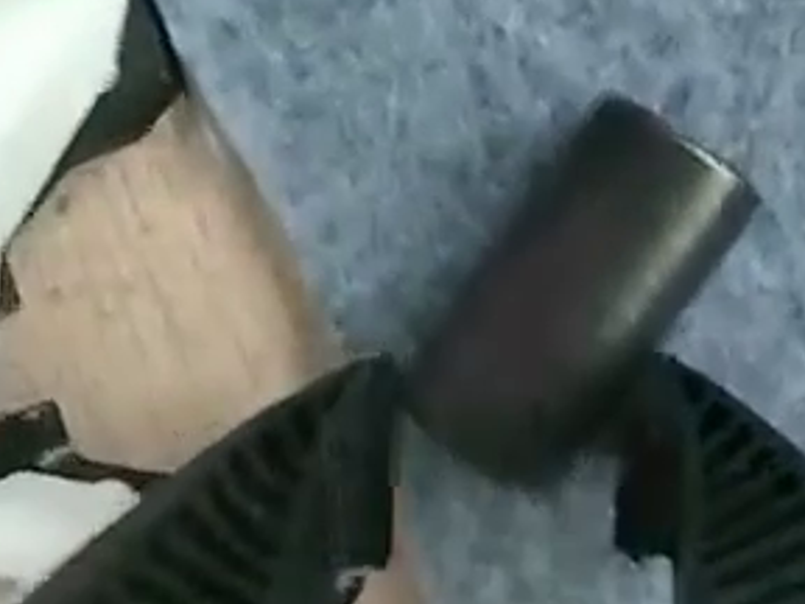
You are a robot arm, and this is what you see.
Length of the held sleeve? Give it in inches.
1.5 in
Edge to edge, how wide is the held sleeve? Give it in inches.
0.8 in
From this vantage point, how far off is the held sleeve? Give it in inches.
4.8 in
